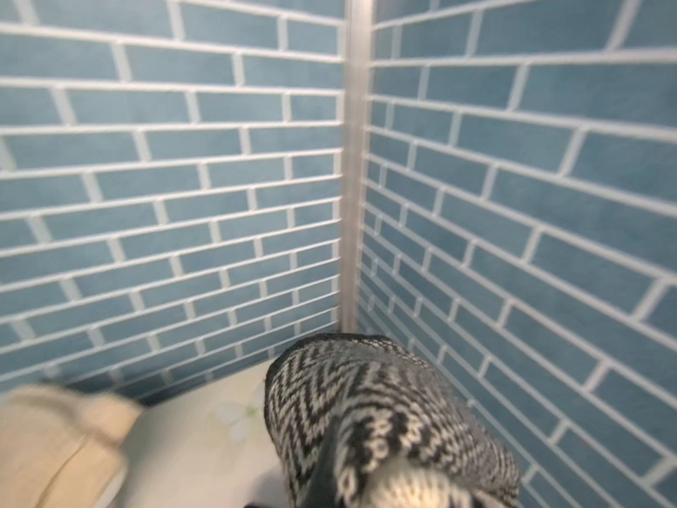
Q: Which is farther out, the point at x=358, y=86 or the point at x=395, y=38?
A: the point at x=358, y=86
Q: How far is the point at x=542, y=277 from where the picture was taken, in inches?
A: 10.9in
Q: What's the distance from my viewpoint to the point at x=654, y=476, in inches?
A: 8.8in
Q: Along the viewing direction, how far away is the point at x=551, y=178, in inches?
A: 10.0in
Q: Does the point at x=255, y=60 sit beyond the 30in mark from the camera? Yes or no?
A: no
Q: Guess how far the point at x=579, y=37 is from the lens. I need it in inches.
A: 8.7in
